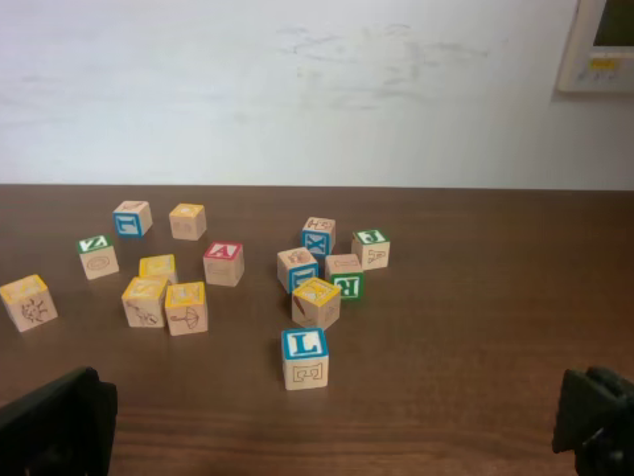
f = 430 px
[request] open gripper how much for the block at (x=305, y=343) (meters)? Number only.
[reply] 0.031
